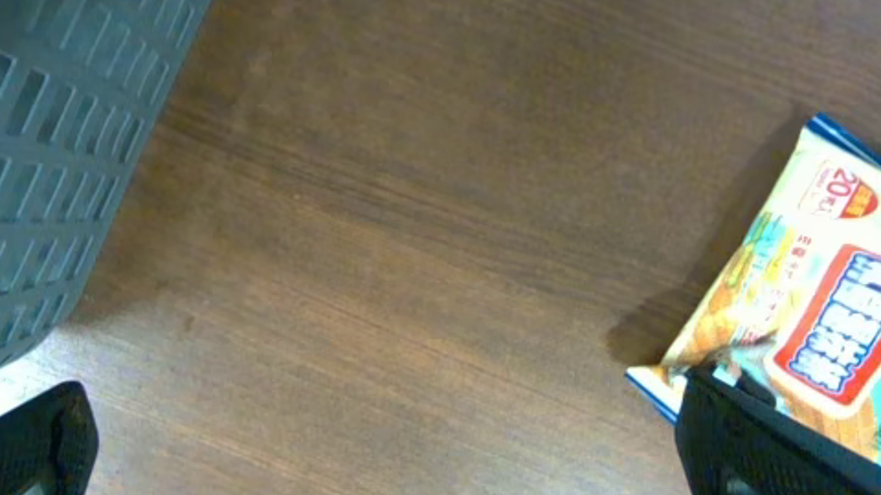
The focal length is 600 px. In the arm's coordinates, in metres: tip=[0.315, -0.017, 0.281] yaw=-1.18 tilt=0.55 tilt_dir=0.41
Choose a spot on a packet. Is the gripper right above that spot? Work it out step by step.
Packet: at (836, 312)
Spot straight below the gripper: (391, 296)
Error right in the image ≈ 0.271 m
Error up in the image ≈ -0.006 m
Image right, in the arm's axes = (cos(yaw), sin(yaw)) = (cos(-1.18), sin(-1.18)) = (0.381, -0.925)
Image up, in the arm's axes = (-sin(yaw), cos(yaw)) = (0.925, 0.381)
Move = error right × image right + error up × image up = 0.271 × (0.381, -0.925) + (-0.006) × (0.925, 0.381) = (0.098, -0.253) m
Goal = tip + move = (0.315, -0.017) + (0.098, -0.253) = (0.413, -0.270) m
Distance to move = √(0.098² + (-0.253)²) = 0.271 m
Lined up (within 0.02 m)? 0.271 ≥ 0.02, so no
